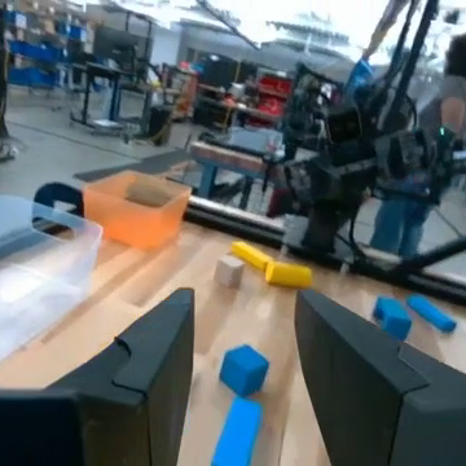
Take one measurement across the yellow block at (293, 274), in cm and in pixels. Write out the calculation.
Physical span ≈ 6.8 cm
Endpoints: (265, 271), (311, 277)
Apparent span = √((311 - 265)² + (277 - 271)²) = 46 px
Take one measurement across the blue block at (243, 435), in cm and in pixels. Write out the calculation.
Physical span ≈ 2.4 cm
Endpoints: (223, 430), (255, 439)
Apparent span = √((255 - 223)² + (439 - 430)²) = 33 px
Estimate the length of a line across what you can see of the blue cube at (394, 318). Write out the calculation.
Physical span ≈ 5.6 cm
Endpoints: (377, 301), (408, 332)
Apparent span = √((408 - 377)² + (332 - 301)²) = 44 px
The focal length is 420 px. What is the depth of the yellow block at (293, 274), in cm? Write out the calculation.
Distance from the camera = focal length × physical span / apparent span = 420 × 6.8 / 46 = 62.1 cm
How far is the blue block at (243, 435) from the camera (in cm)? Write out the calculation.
Distance from the camera = focal length × physical span / apparent span = 420 × 2.4 / 33 = 30.5 cm
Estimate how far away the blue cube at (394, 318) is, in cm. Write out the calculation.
Distance from the camera = focal length × physical span / apparent span = 420 × 5.6 / 44 = 53.5 cm
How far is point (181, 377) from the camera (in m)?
0.082
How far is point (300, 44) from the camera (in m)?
4.225
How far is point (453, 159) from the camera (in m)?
0.509
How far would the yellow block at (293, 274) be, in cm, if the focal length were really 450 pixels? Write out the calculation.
Distance from the camera = focal length × physical span / apparent span = 450 × 6.8 / 46 = 66.5 cm
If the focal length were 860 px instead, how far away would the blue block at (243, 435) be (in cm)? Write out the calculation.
Distance from the camera = focal length × physical span / apparent span = 860 × 2.4 / 33 = 62.5 cm
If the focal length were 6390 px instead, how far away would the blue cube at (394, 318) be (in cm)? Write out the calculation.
Distance from the camera = focal length × physical span / apparent span = 6390 × 5.6 / 44 = 813.3 cm
